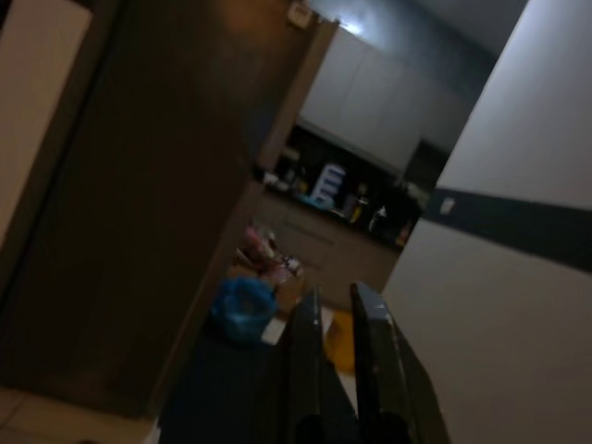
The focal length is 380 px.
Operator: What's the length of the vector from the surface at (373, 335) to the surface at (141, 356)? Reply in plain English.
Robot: It comes to 98.6 cm.
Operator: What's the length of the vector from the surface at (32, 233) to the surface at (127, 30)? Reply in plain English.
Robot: It comes to 50.0 cm.
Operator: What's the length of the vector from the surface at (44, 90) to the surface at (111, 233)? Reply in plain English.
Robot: It comes to 32.3 cm.
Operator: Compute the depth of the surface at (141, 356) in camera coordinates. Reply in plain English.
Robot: It's 92.7 cm away.
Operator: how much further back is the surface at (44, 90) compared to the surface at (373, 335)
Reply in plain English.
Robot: Estimated 62.2 cm.
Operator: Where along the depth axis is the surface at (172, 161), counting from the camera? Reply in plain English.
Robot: Roughly 87.1 cm.
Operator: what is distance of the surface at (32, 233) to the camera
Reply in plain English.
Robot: Roughly 84.2 cm from the viewpoint.
